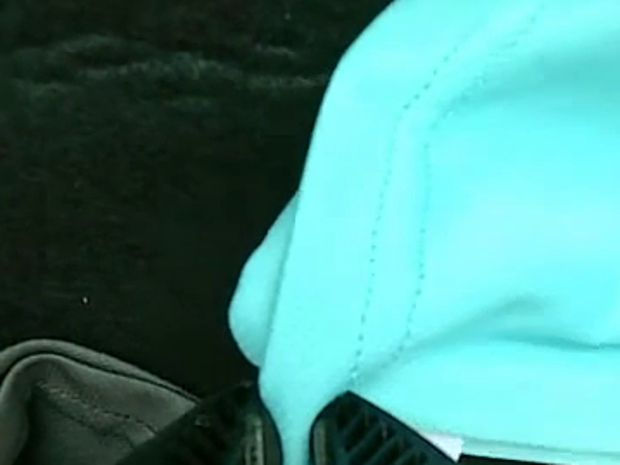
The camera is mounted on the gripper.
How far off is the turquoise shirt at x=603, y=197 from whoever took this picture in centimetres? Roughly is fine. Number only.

14

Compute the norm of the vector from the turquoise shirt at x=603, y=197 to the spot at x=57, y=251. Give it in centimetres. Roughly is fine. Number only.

11

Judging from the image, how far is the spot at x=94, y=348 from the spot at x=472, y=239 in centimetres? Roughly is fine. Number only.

9

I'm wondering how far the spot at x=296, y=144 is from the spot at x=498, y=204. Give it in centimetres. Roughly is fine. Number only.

4

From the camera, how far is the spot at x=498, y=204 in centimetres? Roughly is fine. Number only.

14

